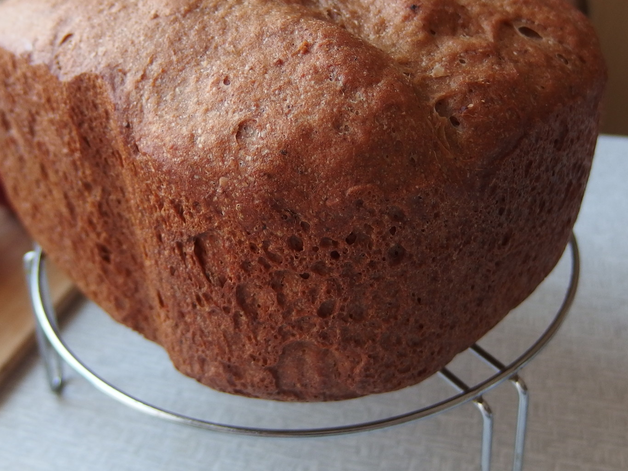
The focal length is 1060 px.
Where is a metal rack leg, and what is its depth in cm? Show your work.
Pixel: (42, 343)
Opposite edges: (30, 251), (58, 392)
Size in the image = √((58 − 30)² + (392 − 251)²) = 144 px
Physical size ≈ 5.3 cm
Distance = focal length × physical size / size in the image = 1060 × 5.3 / 144 = 39.0 cm
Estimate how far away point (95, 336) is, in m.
0.416
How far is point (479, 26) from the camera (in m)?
0.304
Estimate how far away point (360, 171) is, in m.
0.274
